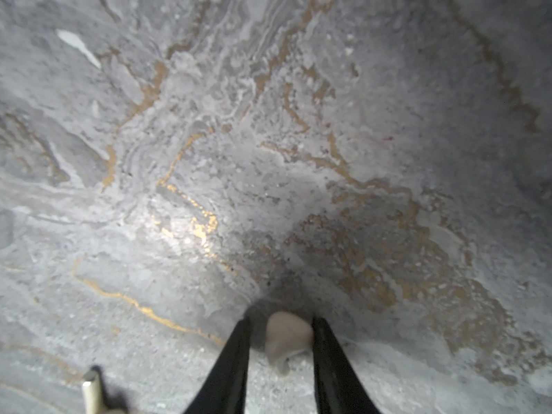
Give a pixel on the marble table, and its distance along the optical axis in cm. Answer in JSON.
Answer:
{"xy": [392, 144], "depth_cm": 7.8}

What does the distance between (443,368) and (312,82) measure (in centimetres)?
12.3

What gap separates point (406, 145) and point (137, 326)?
12.5 centimetres

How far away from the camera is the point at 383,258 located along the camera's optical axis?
88mm

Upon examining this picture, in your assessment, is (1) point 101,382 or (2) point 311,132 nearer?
(2) point 311,132

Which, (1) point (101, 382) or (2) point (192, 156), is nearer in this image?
(2) point (192, 156)

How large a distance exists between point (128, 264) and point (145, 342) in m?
0.034

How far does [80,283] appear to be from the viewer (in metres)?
0.096

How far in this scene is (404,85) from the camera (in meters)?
0.073

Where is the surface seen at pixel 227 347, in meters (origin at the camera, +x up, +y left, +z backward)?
(-0.044, 0.016, -0.078)

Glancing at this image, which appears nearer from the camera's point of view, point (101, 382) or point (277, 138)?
point (277, 138)

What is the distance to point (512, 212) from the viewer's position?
0.082 m

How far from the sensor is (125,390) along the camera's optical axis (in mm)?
109

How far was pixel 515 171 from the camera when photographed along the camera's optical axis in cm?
7.8

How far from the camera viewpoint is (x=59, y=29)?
7.3 centimetres

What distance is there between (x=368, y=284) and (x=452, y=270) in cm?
3.3

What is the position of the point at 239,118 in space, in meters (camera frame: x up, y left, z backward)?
(0.028, 0.012, -0.077)

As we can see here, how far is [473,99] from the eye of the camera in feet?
0.239
